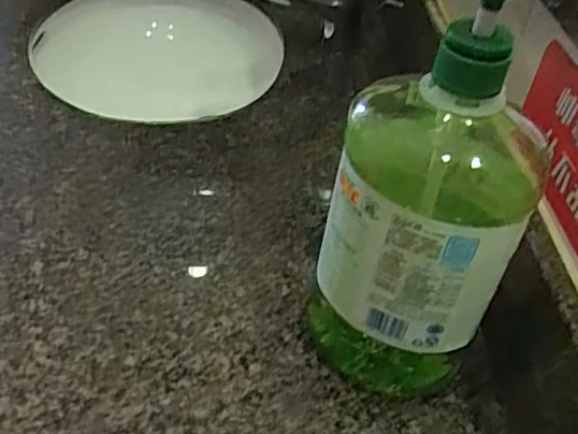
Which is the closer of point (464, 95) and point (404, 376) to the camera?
point (464, 95)

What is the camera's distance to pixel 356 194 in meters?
0.363

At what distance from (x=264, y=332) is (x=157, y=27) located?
2.098ft

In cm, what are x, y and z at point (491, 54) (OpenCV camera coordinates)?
(9.7, -7.8, 31.1)

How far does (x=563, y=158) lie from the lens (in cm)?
42.9

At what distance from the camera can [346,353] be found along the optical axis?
1.511 feet

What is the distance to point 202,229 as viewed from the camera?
0.546 m

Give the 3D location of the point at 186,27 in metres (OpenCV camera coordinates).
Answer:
(-0.154, -0.285, 0.955)

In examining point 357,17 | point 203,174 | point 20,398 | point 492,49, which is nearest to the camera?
point 492,49

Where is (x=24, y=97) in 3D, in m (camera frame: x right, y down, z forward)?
(-0.273, -0.123, 0.650)

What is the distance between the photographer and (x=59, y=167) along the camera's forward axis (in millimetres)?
578

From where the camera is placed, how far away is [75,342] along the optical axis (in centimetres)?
44.4

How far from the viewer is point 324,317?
0.484 meters

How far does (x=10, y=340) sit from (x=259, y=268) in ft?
0.624

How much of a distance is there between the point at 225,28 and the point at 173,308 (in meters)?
0.584

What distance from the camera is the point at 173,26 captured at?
0.939 meters

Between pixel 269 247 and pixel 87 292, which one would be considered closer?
pixel 87 292

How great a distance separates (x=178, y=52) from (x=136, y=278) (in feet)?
1.772

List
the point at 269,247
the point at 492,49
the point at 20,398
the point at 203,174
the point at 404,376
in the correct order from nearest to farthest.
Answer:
the point at 492,49 → the point at 20,398 → the point at 404,376 → the point at 269,247 → the point at 203,174

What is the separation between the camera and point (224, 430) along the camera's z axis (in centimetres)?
41.1

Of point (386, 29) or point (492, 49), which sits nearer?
point (492, 49)

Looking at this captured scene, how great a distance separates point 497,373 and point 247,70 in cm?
65.6

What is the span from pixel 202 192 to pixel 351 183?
24.1cm
